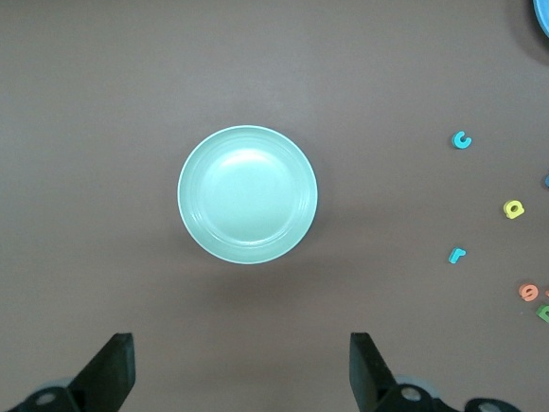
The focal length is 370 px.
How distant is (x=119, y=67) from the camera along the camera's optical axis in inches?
20.07

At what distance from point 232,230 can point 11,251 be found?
1.098 ft

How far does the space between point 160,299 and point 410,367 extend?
41.0 centimetres

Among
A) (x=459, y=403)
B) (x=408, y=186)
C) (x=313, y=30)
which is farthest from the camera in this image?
(x=459, y=403)

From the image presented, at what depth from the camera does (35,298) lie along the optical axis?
550mm

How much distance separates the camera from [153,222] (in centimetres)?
54.2

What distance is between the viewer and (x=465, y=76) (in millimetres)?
533

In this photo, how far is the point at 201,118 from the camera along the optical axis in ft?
1.720

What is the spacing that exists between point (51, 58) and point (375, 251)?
547 millimetres

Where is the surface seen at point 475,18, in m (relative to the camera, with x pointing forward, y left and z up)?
(0.523, -0.287, 0.268)

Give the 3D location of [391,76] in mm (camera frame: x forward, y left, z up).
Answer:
(528, -168, 187)

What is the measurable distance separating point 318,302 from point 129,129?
0.383 m

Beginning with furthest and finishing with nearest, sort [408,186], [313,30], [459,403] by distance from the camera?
1. [459,403]
2. [408,186]
3. [313,30]

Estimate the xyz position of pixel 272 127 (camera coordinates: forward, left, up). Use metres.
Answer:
(0.531, 0.004, 0.114)

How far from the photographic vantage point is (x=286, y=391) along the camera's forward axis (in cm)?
58.8

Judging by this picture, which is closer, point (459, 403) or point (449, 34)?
point (449, 34)

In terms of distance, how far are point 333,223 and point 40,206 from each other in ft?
1.434

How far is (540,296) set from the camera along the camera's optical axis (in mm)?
585

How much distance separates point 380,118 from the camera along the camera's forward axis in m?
0.536

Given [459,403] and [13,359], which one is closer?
[13,359]

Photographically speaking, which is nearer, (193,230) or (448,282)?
(193,230)

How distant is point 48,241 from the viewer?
0.539 meters

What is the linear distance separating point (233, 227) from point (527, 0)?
0.532m
